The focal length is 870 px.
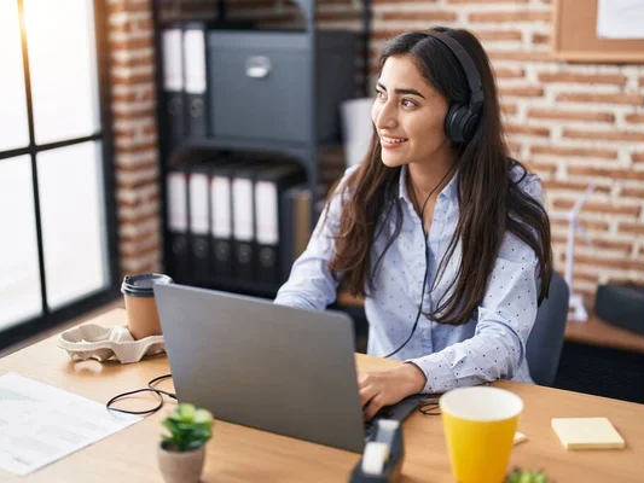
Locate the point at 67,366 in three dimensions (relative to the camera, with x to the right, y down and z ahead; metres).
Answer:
(-0.47, 0.23, 1.60)

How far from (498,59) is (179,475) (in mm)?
2368

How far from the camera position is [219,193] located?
10.8 ft

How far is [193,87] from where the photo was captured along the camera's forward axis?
3256mm

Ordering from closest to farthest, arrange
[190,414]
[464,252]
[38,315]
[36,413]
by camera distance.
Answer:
[190,414]
[36,413]
[464,252]
[38,315]

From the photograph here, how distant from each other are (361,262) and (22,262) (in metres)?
1.59

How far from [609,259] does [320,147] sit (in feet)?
3.68

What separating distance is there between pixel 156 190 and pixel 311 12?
3.13 ft

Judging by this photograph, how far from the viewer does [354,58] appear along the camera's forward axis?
3.30m

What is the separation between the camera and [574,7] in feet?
9.69

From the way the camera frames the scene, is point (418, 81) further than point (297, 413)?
Yes

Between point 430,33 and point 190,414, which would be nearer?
point 190,414

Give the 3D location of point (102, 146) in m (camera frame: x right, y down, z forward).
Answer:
(-0.82, -0.36, 3.25)

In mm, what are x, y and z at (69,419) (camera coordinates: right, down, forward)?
(-402, 284, 1381)

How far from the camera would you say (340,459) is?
1.25 m

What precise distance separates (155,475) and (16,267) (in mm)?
1970

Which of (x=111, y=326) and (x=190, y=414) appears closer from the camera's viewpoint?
(x=190, y=414)

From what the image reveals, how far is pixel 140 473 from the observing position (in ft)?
4.00

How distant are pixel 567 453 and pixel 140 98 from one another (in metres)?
2.41

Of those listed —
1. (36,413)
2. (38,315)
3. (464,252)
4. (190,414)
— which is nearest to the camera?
(190,414)

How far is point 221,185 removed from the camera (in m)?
3.26

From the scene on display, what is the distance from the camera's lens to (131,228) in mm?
3315

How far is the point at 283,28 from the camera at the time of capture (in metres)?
3.52
